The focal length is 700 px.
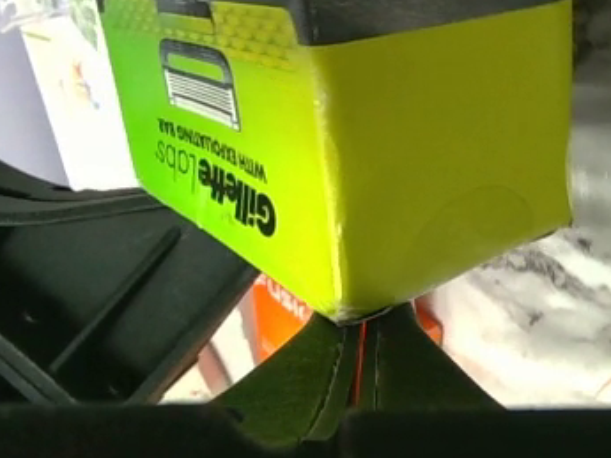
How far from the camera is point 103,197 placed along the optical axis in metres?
0.200

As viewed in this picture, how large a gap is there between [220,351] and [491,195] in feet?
1.233

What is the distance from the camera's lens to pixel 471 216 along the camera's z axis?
0.110m

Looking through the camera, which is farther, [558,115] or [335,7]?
[558,115]

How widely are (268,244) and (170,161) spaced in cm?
4.1

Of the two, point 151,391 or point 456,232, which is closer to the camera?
point 456,232

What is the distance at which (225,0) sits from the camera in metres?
0.105

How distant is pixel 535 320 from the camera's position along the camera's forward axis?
0.203 m

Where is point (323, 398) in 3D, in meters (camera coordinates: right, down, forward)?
(0.002, 0.020, 0.083)

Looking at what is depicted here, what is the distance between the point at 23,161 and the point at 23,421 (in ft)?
2.016

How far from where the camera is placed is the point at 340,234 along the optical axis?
0.100 m

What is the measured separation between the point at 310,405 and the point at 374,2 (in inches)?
2.06

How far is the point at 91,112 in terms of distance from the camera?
523 mm

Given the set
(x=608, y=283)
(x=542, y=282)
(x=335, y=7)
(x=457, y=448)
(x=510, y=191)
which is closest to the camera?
(x=457, y=448)

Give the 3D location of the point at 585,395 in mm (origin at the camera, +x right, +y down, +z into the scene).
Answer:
(81, 49, 195)

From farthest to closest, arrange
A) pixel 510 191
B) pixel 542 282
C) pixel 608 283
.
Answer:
pixel 542 282
pixel 608 283
pixel 510 191

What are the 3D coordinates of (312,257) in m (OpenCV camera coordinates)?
(0.001, 0.004, 0.107)

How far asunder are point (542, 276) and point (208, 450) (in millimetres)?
170

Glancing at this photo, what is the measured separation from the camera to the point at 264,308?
1.050 feet

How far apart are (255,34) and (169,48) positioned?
0.116 ft

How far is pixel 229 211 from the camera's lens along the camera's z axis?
0.131 m

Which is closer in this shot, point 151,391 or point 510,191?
point 510,191

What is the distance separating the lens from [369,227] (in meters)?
0.101
